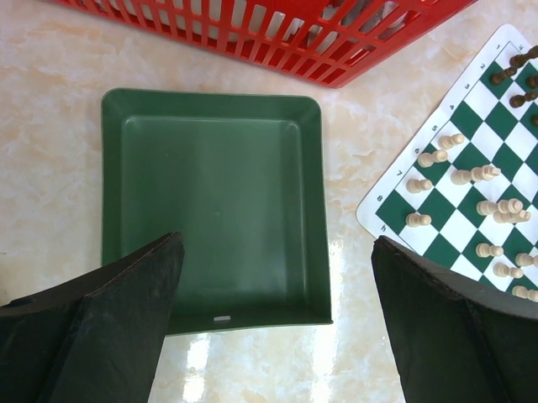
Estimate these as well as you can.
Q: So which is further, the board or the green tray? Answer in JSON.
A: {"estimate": "board"}
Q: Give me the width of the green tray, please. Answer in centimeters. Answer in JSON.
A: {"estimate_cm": 18.5}
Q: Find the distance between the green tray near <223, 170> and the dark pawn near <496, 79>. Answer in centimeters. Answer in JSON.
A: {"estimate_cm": 35.2}
